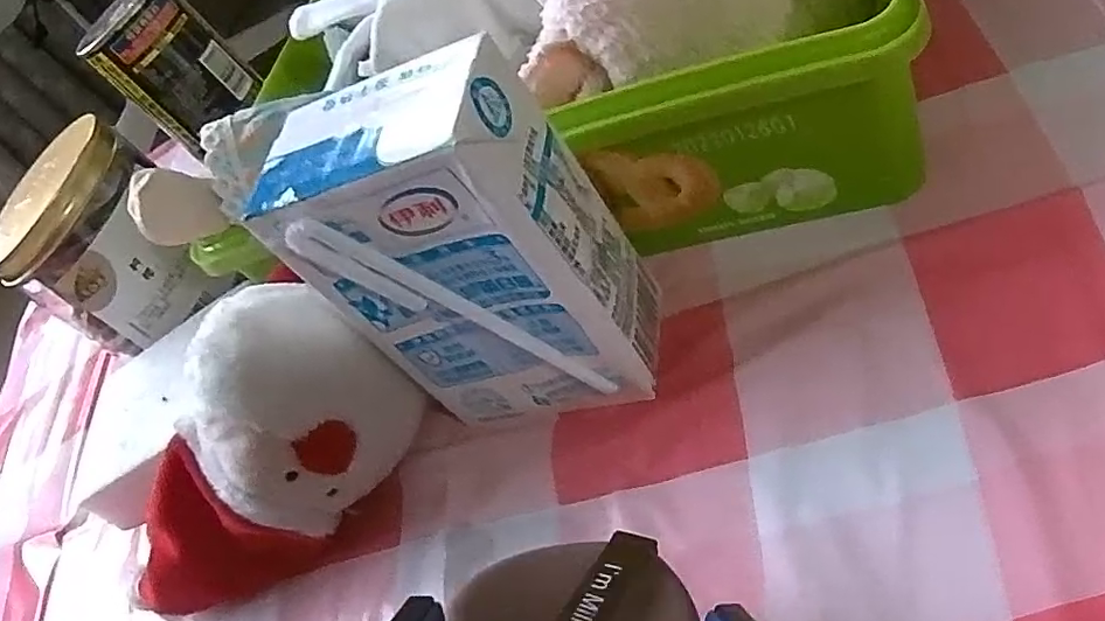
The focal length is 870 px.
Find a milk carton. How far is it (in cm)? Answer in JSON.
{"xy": [423, 196], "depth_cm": 18.0}
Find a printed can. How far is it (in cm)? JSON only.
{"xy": [151, 43], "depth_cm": 32.7}
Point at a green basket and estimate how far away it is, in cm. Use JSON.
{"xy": [786, 112], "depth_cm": 20.9}
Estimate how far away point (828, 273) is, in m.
0.23
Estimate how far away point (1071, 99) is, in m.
0.22
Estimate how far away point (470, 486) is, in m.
0.26
